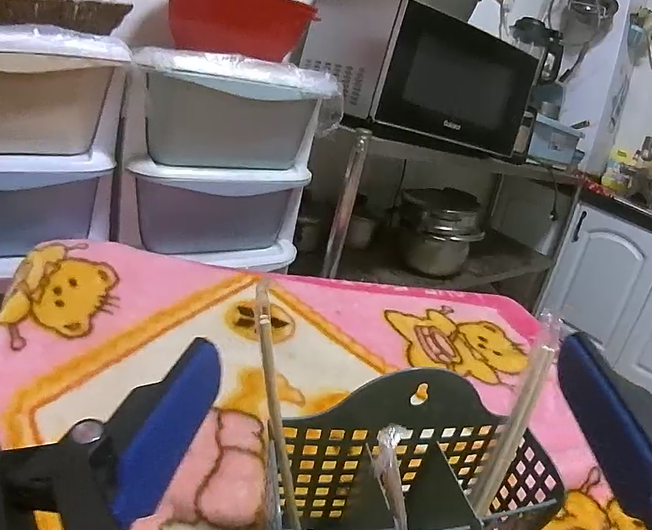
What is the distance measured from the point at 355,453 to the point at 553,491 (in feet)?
0.429

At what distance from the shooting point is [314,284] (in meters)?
0.662

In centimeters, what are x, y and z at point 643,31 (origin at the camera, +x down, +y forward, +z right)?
(-111.0, 143.6, 150.4)

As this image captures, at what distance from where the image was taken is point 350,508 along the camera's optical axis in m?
0.265

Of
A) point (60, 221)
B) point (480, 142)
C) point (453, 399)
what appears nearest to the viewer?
point (453, 399)

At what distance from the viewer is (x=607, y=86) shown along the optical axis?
1542 millimetres

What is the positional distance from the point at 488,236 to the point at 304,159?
43.77 inches

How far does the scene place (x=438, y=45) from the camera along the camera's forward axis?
75.8 cm

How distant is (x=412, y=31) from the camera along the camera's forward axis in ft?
2.384

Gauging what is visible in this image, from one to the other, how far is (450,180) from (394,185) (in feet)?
0.992

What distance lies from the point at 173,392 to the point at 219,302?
0.475 m

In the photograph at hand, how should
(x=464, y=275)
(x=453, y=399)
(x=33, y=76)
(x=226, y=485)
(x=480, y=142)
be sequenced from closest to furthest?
1. (x=453, y=399)
2. (x=226, y=485)
3. (x=33, y=76)
4. (x=480, y=142)
5. (x=464, y=275)

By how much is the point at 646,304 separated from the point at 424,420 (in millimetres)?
1560

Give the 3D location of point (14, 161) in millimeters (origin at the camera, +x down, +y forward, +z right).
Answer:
(-134, 495, -458)

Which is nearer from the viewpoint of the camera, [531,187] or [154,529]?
[154,529]

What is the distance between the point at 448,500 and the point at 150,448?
219 millimetres

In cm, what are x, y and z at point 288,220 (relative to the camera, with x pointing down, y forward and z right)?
(-8.8, 85.3, -7.4)

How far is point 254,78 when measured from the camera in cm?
60.1

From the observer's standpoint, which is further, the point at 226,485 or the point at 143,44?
the point at 143,44

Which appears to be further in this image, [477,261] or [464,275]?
[477,261]

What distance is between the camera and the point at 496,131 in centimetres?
90.3

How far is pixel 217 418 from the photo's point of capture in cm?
37.5

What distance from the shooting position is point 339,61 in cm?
85.6
